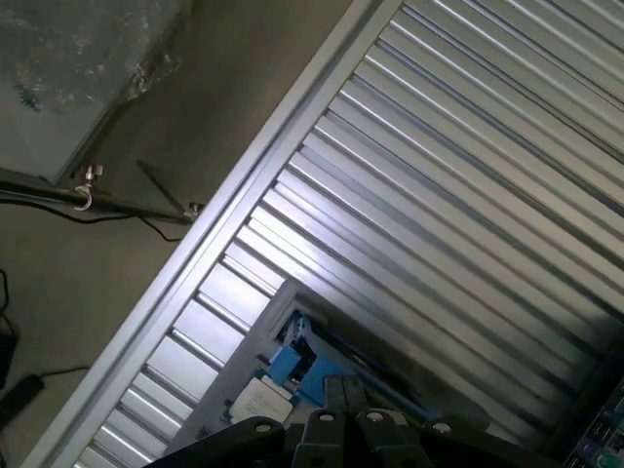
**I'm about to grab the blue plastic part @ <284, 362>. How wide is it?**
About 1.6 cm.

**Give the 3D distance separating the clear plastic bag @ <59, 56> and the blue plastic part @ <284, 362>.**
Around 117.9 cm.

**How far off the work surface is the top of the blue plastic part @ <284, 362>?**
Its top is 16.4 cm up.

